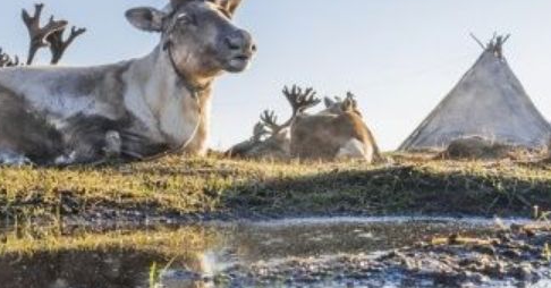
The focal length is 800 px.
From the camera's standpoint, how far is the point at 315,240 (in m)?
5.07

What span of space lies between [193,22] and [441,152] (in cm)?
1360

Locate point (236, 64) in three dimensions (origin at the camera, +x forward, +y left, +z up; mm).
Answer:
(8620, 427, 843)

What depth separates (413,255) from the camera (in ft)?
12.9

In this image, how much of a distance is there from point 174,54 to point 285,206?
264cm

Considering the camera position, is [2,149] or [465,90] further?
[465,90]

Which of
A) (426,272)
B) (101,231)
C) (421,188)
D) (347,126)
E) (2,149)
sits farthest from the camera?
(347,126)

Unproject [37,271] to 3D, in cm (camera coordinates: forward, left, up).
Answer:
(351, 108, -58)

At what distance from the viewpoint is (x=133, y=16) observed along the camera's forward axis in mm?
9126

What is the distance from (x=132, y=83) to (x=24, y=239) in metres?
4.79

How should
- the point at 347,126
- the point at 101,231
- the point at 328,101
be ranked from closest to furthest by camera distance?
the point at 101,231, the point at 347,126, the point at 328,101

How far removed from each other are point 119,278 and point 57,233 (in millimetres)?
2199

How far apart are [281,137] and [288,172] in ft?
31.2

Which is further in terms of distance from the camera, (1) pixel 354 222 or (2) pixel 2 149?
(2) pixel 2 149

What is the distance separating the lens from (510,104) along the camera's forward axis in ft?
105

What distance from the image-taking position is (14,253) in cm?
417

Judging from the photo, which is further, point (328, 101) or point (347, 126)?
point (328, 101)

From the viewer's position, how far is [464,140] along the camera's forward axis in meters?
19.4

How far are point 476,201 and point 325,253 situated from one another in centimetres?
359

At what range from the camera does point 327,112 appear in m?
18.7

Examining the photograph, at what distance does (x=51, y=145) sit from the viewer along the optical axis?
938cm

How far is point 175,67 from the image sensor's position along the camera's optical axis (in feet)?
29.9

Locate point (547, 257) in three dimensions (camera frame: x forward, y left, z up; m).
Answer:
(4.09, -1.27, -0.56)
